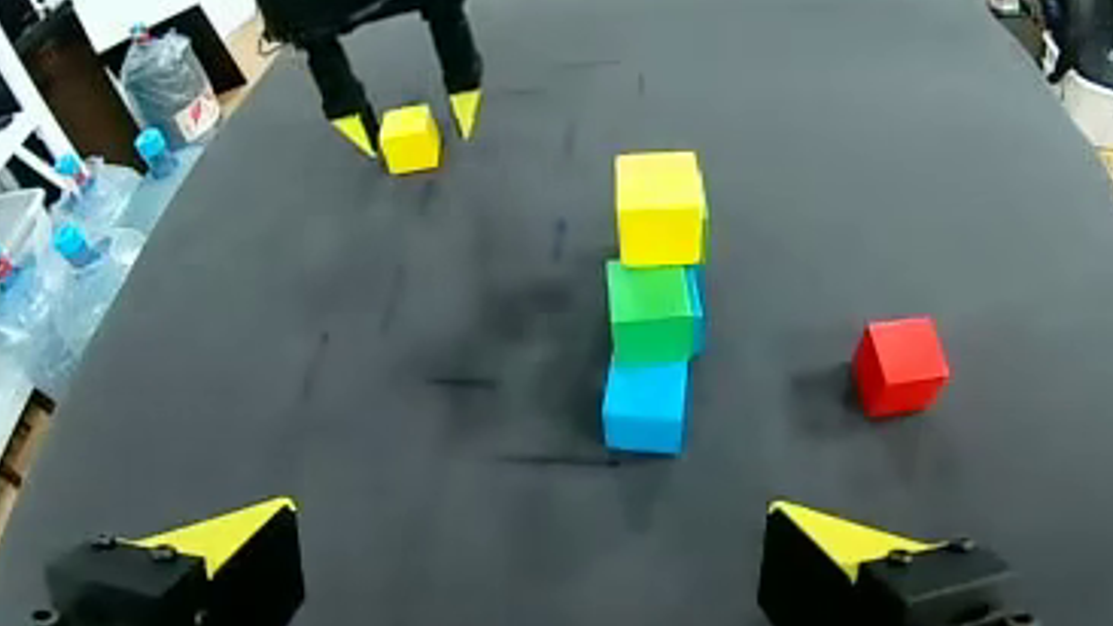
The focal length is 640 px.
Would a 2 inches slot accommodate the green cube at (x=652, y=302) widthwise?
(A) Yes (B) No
A
